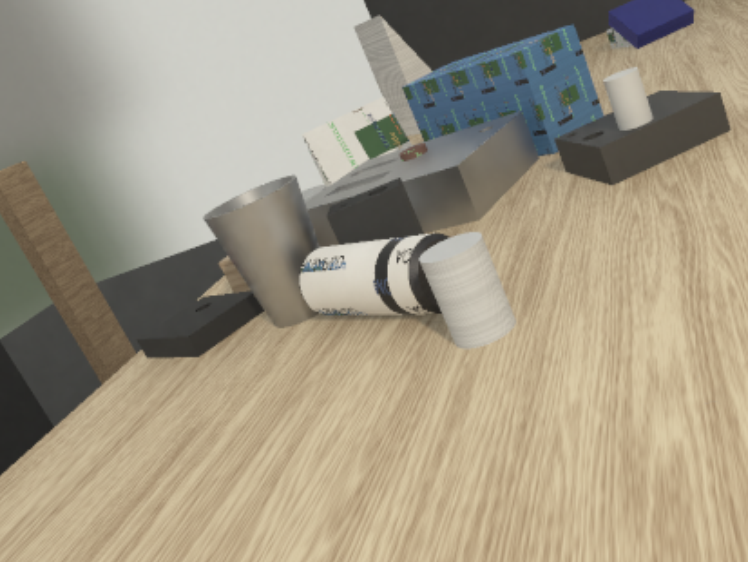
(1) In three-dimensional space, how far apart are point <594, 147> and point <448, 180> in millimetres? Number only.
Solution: 132
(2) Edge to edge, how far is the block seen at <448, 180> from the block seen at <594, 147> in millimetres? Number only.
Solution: 56
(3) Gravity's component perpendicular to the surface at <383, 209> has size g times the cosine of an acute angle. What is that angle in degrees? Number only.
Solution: 90
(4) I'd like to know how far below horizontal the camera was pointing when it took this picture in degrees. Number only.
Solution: 16
